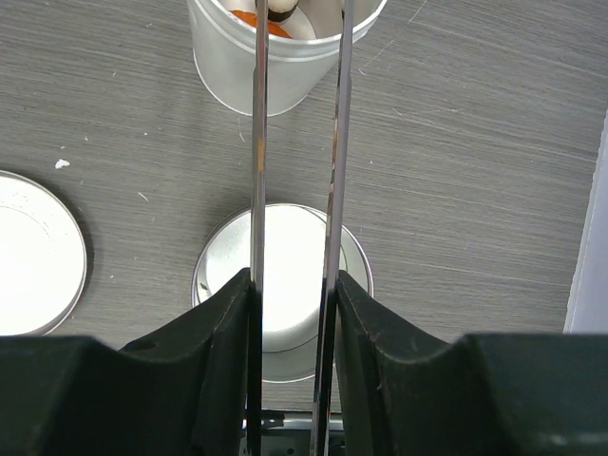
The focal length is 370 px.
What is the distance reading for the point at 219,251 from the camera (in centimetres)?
31.1

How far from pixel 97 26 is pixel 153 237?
170 millimetres

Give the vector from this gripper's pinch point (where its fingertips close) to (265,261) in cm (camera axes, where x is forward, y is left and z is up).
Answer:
(18.1, 2.7, -0.8)

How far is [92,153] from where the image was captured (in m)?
0.294

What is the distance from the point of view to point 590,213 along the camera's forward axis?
0.405 meters

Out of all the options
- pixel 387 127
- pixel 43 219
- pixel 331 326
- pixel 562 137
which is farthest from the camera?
pixel 562 137

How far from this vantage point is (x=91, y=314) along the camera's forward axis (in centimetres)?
30.3

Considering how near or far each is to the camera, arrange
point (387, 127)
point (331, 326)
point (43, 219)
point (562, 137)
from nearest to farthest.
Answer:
1. point (331, 326)
2. point (43, 219)
3. point (387, 127)
4. point (562, 137)

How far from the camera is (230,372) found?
97mm

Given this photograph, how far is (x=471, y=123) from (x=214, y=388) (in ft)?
1.212

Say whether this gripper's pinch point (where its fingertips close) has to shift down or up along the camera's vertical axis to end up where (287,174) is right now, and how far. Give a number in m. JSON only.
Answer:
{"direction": "up", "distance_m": 0.069}

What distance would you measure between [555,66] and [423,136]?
168 mm

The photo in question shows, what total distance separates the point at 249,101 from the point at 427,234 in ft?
0.681

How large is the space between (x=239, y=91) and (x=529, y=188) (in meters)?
0.311

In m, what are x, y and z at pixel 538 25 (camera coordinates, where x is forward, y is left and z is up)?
(0.372, -0.241, 0.209)

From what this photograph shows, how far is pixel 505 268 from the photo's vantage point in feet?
1.265

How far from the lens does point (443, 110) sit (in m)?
0.357

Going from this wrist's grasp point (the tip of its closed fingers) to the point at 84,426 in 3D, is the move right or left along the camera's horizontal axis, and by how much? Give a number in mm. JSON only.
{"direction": "left", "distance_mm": 20}

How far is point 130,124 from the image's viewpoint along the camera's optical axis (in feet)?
0.979

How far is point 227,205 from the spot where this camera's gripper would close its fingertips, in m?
0.186

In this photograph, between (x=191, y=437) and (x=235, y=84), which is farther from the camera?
(x=235, y=84)

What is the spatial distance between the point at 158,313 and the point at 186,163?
0.128 m

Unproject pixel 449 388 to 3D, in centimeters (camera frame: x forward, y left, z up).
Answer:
(4.3, -1.8, -1.8)

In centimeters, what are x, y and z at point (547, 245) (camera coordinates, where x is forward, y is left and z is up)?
(39.5, -26.6, -1.4)

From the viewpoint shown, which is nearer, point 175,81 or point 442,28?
point 175,81

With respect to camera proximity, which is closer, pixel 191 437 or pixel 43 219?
pixel 191 437

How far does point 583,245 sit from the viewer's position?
0.406 metres
